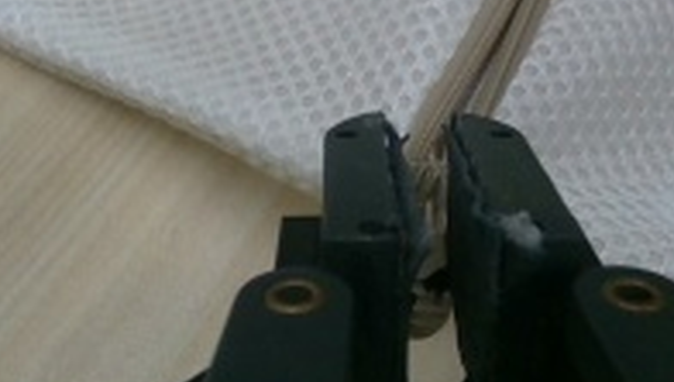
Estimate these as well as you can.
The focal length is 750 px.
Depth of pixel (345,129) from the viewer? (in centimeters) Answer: Somewhere near 11cm.
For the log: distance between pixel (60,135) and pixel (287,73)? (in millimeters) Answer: Somewhere around 49mm.
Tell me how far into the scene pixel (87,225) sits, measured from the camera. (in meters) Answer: Somewhere near 0.15m.
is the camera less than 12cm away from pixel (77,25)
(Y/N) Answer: N
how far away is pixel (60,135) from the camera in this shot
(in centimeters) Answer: Depth: 16cm.
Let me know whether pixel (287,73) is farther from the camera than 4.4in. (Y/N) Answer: Y
